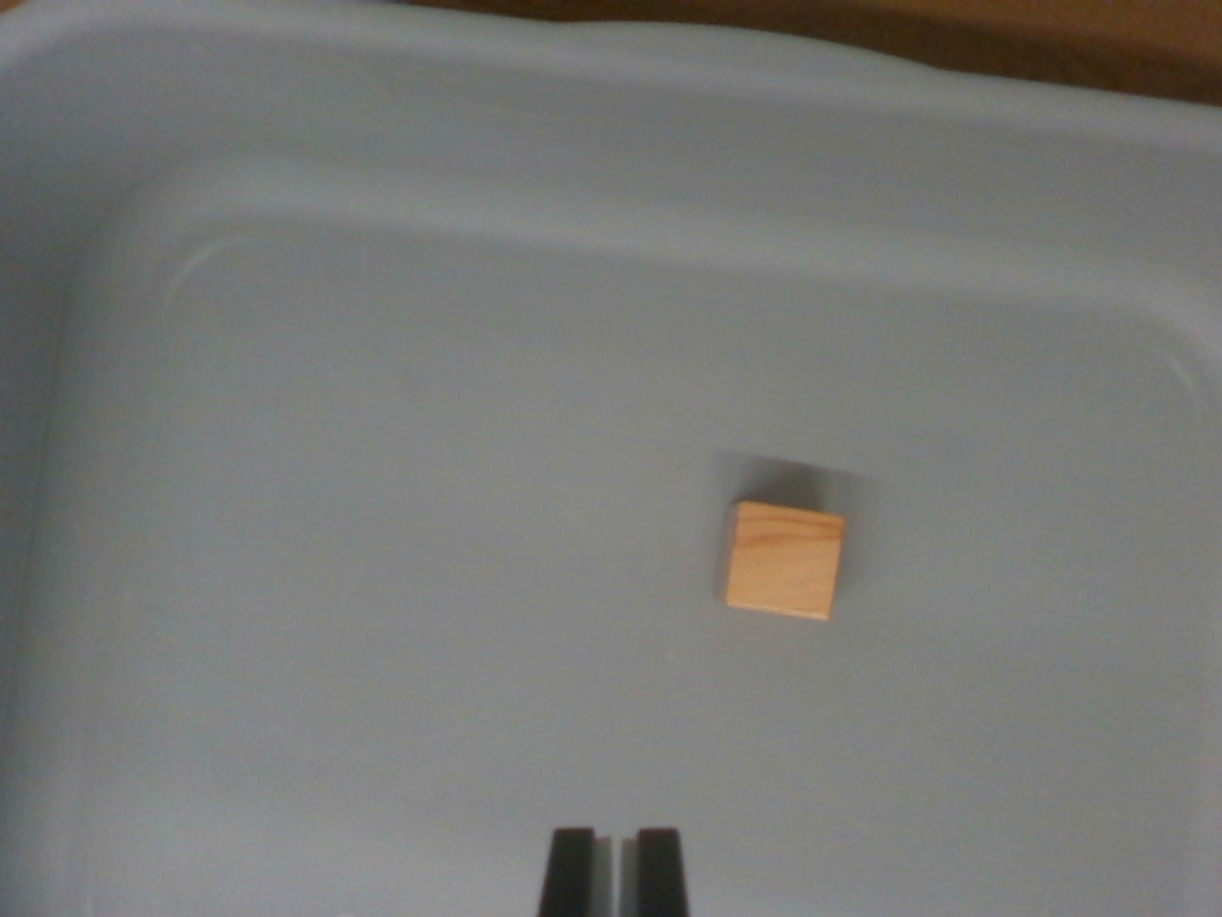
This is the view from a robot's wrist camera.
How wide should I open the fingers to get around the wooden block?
Around 1.7 inches
